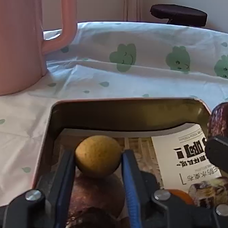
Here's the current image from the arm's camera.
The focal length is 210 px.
The straight-line distance between the dark stool located at (178, 15) and the small round yellow-brown fruit located at (98, 157) is 1.98 m.
Of the pink kettle located at (6, 18) and the dark stool located at (178, 15), the one in front from the camera's view is the pink kettle.
When the metal tray located at (127, 110) and the small round yellow-brown fruit located at (98, 157) are compared by camera distance, the farther is the metal tray.
